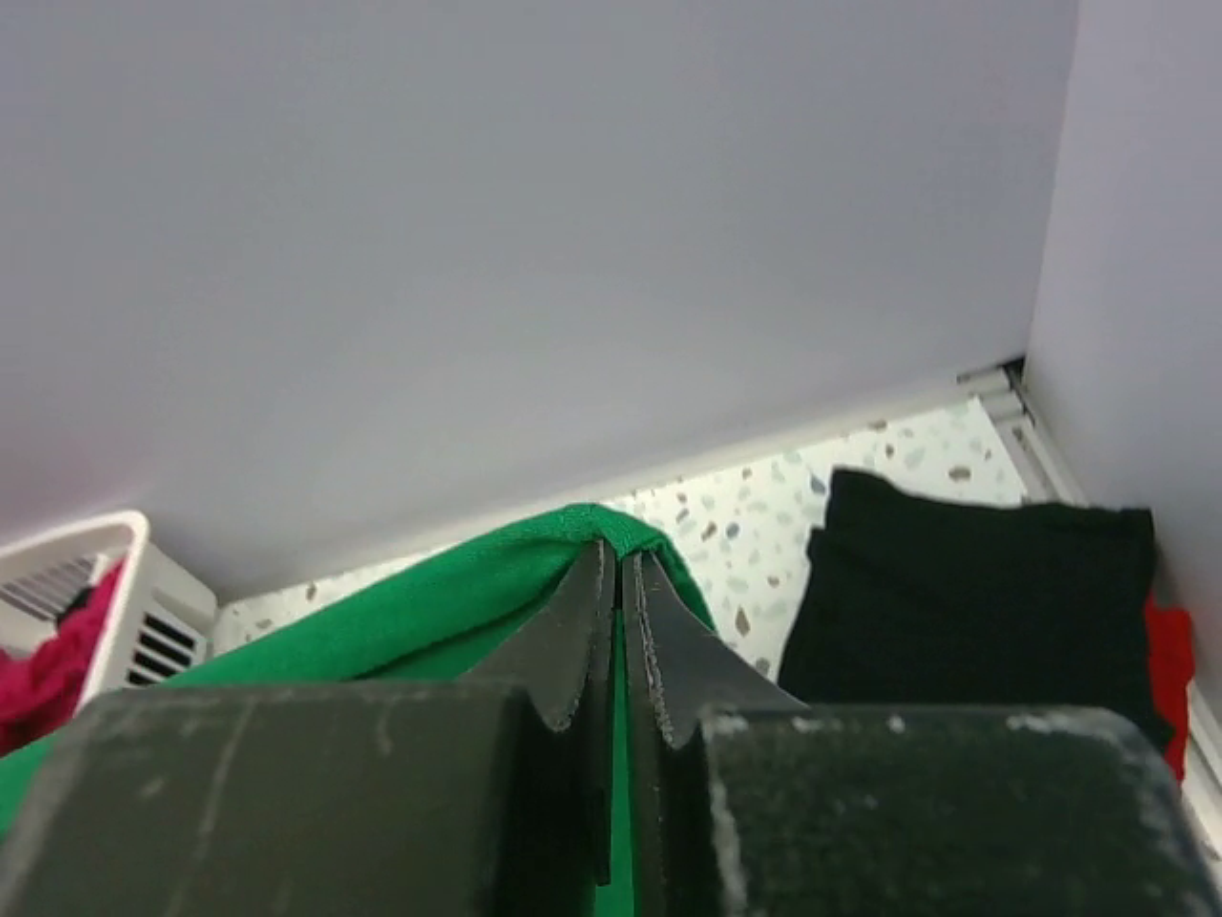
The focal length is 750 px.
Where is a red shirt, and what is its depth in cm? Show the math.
Position in the image: (1169, 660)
Edge pixels: (1167, 609), (1182, 780)
Size in pixels = sqrt((1182 - 1167)^2 + (780 - 609)^2) = 172 px
Physical size ≈ 12.2 cm
Distance = focal length * physical size / size in pixels = 750 * 12.2 / 172 = 53.2 cm
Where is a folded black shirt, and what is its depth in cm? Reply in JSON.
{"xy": [972, 575], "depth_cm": 55.5}
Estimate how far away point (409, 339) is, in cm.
62.5
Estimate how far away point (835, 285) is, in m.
0.63
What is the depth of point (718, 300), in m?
0.63
